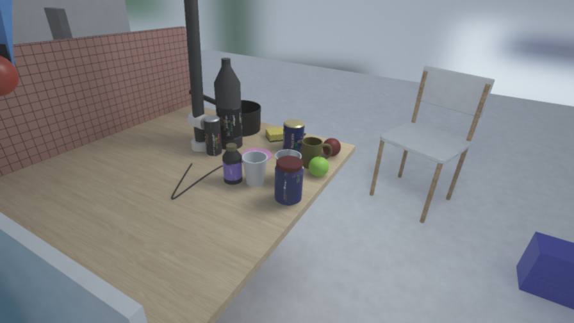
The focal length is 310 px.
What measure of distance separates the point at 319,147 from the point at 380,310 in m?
0.901

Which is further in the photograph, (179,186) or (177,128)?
(177,128)

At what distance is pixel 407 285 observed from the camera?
1.556 m

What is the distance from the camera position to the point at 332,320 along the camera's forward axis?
1379 mm

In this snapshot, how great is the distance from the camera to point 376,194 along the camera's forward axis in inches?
88.03

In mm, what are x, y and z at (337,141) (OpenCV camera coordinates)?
(177, -68, 1088)

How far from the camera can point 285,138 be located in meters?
1.097

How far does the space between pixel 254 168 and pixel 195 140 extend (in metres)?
0.326

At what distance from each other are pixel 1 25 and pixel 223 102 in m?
0.578

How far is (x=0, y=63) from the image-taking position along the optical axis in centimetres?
52.7

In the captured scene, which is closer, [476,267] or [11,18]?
[11,18]

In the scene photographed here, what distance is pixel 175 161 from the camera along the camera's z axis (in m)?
1.047

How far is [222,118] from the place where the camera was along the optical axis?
3.525ft

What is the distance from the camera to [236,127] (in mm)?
1100

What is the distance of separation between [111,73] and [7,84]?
0.651m

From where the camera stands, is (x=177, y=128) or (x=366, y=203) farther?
(x=366, y=203)

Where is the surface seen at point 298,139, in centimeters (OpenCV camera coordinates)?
(4.1, -7.7, 108.8)
